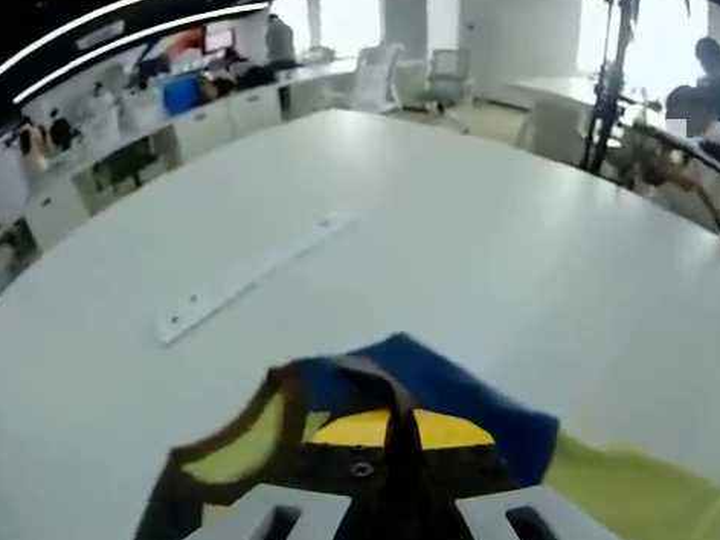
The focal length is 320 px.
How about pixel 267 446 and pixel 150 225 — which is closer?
pixel 267 446

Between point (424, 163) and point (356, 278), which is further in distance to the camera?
point (424, 163)

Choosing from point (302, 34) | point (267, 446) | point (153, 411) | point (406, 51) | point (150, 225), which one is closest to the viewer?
point (267, 446)

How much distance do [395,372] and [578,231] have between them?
1.103 ft

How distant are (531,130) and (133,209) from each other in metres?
2.312

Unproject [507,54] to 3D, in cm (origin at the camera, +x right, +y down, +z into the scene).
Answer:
(203.7, -319.2, 359.0)

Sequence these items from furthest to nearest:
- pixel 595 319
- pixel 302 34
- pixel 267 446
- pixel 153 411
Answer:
pixel 302 34, pixel 595 319, pixel 153 411, pixel 267 446

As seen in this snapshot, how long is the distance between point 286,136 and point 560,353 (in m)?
0.804

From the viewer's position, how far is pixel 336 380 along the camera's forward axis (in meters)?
0.248

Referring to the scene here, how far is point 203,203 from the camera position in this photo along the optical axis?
544 mm

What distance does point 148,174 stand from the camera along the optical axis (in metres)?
2.457

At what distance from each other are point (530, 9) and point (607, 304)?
4.952 m

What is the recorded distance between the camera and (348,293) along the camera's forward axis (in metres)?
0.331

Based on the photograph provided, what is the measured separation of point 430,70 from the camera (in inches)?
118.93

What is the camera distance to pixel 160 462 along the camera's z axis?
198mm

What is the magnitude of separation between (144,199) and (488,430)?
0.791m

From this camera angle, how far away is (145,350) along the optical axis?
0.964ft

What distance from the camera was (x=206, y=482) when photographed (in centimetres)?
18.5

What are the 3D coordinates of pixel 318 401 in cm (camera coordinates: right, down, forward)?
(-3.4, 10.2, 23.6)

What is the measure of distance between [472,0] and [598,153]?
4748 millimetres

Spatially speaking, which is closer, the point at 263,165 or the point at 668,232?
the point at 668,232

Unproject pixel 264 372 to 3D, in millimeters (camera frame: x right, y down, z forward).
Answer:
(-85, 89, 265)

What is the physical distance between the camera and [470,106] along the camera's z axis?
13.736 ft
